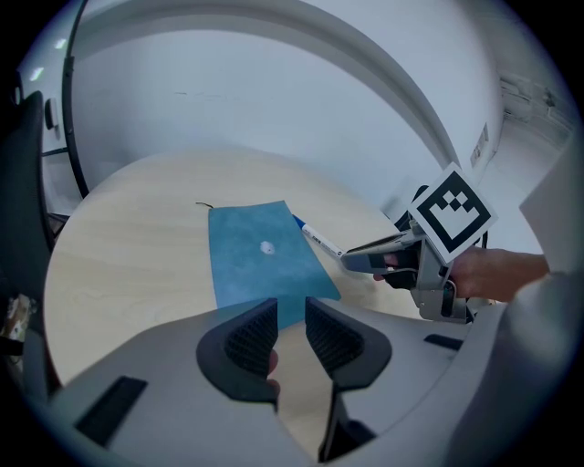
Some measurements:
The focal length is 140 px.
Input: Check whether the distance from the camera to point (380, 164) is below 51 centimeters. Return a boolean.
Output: False
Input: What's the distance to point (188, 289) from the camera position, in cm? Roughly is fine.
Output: About 13 centimeters.
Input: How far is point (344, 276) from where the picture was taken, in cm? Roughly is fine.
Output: I'd say 23 centimeters.
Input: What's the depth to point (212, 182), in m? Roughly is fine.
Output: Close to 0.31 meters.
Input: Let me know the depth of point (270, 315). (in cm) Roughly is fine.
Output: 10 centimeters or so.
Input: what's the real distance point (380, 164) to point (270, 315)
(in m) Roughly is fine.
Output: About 1.27 meters apart.
